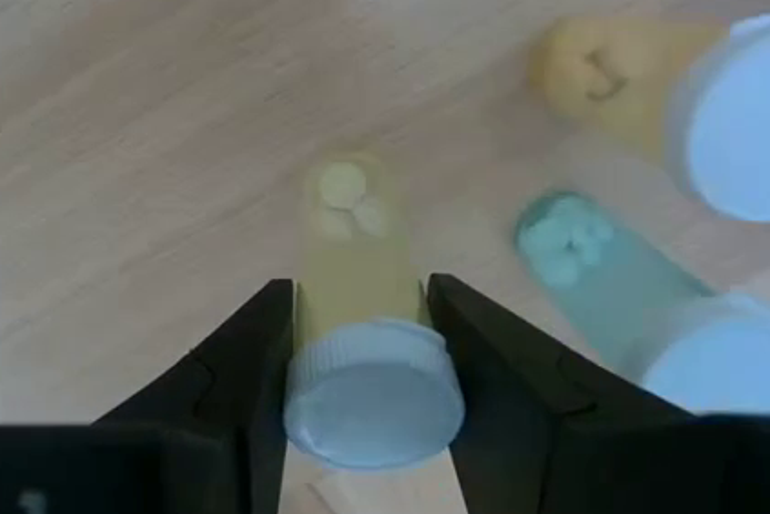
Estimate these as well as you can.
(1) Which side of the orange bottle @ <694, 95>, left or right from the camera's view, can a gripper come in from sideways with no risk of bumping the pale yellow bottle @ <364, 308>?
Solution: Right.
(2) Would a robot be mistaken if it reported that the teal bottle @ <621, 294> appears left of the pale yellow bottle @ <364, 308> in the camera image?
Solution: Yes.
(3) From the camera's view, if the gripper moved a little rightward, would the space between it and the orange bottle @ <694, 95> get smaller or larger?
Solution: Smaller.
(4) Suppose the image were accidentally flipped left-to-right. On which side of centre would the teal bottle @ <621, 294> then be, left or right?
Solution: Left.
